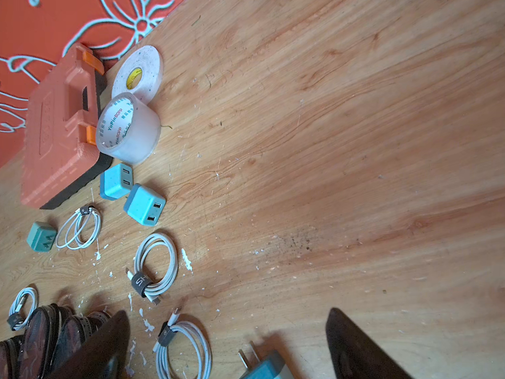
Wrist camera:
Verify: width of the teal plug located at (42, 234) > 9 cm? No.
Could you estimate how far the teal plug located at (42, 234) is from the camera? 40.9 cm.
